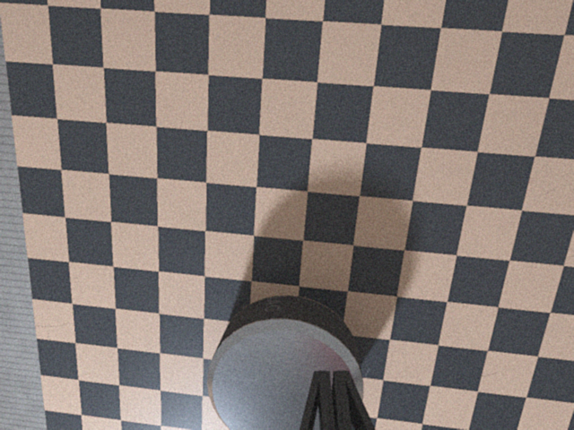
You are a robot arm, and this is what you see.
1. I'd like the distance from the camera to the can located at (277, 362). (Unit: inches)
7.3 inches
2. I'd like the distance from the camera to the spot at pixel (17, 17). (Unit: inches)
7.5 inches
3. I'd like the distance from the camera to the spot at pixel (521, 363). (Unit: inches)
8.4 inches
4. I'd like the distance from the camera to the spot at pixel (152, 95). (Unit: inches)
7.6 inches
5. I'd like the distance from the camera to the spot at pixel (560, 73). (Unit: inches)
6.8 inches
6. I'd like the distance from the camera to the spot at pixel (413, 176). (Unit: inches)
7.5 inches
